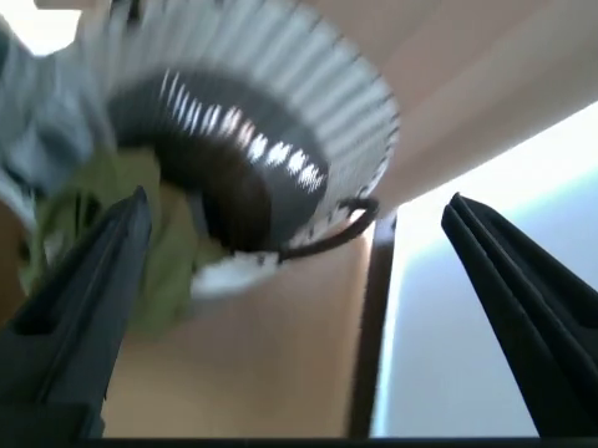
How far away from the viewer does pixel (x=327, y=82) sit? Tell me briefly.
That's 61.1 cm.
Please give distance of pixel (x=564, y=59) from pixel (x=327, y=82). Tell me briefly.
approx 39.3 cm
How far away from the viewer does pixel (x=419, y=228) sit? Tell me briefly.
Looks like 93.6 cm.
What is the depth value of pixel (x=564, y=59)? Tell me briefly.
That's 67.6 cm.
